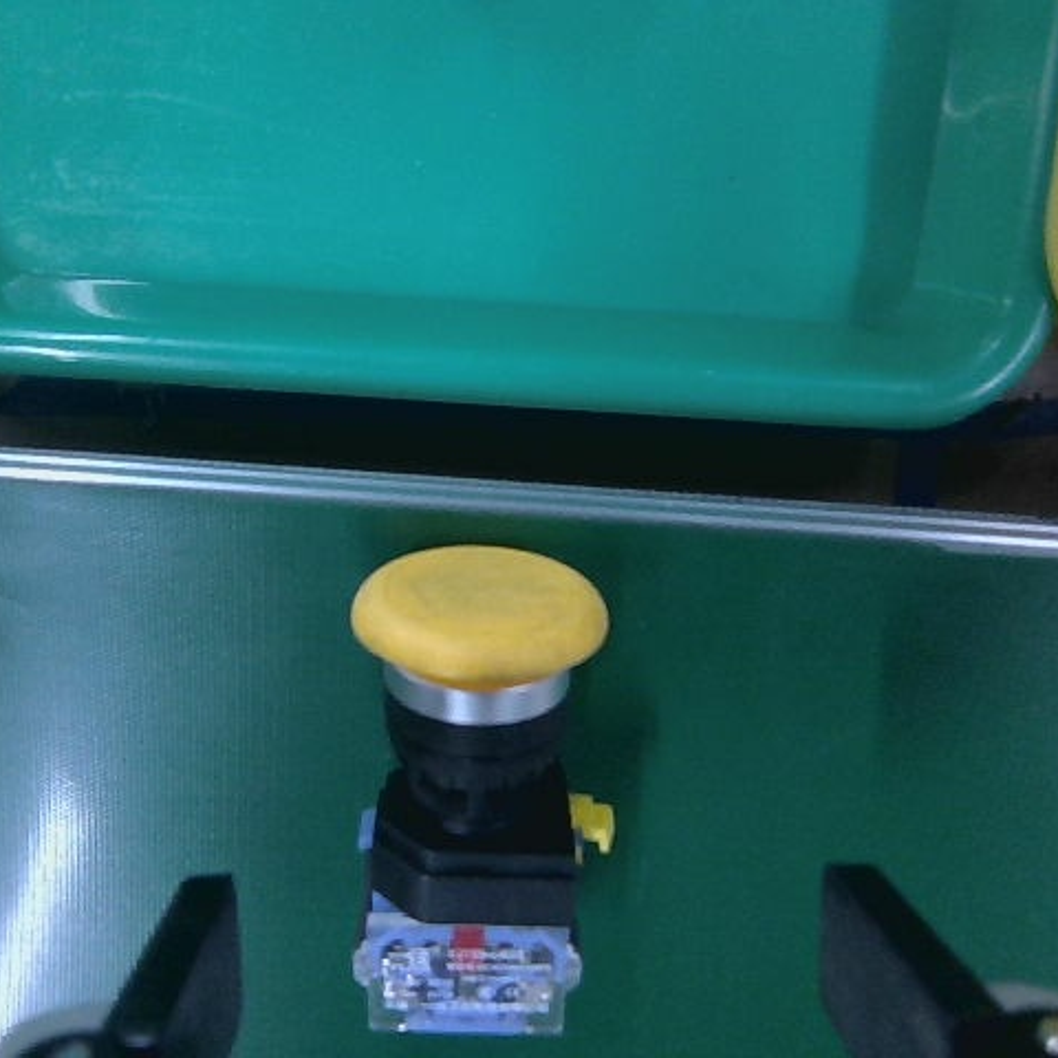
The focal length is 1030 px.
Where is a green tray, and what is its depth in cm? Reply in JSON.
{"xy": [679, 208], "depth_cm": 22.8}
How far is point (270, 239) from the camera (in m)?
0.23
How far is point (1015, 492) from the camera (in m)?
0.24
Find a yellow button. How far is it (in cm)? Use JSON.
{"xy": [470, 616], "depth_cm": 15.5}
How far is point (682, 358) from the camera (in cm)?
21.5
